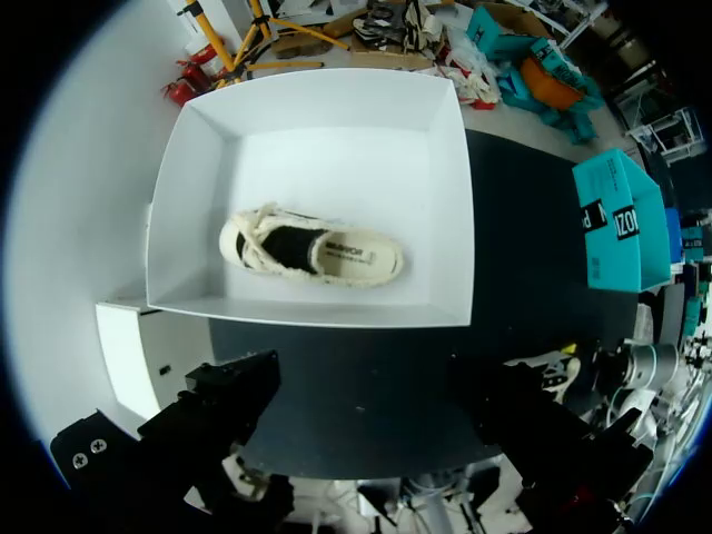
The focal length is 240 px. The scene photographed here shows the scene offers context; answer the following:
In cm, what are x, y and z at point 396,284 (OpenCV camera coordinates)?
(4.9, 1.6, 34.4)

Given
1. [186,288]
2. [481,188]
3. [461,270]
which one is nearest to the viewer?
[461,270]

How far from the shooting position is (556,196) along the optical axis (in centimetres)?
34.8

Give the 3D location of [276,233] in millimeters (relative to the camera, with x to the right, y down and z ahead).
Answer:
(-110, -51, 282)

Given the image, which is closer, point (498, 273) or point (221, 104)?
point (221, 104)

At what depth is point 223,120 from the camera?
27.7 centimetres

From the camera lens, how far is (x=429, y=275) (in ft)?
1.131

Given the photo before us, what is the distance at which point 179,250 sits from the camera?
0.267 metres

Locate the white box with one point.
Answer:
(300, 305)

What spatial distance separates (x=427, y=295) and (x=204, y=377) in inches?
12.66

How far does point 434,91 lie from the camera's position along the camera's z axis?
228 mm

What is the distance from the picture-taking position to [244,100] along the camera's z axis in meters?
0.239

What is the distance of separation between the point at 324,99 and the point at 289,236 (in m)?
0.204

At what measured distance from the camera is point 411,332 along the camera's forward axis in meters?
0.345

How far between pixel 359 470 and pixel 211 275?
0.462 m

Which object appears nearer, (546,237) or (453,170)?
(453,170)

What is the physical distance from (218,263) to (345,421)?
343 millimetres

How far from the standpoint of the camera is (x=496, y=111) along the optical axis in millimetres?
1122
